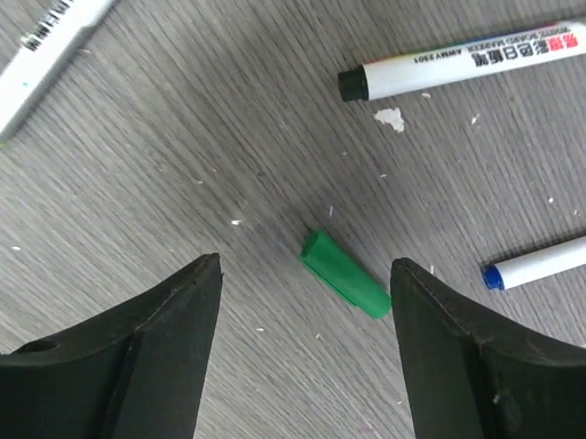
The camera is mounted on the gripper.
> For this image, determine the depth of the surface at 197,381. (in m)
About 0.122m.
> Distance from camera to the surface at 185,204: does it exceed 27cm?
No
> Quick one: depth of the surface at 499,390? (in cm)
Maybe 6.3cm.
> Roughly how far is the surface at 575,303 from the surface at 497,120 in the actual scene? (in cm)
I get 9.1cm.
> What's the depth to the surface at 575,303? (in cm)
Somewhere near 18.0cm.
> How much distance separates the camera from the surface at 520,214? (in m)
0.159m, roughly.
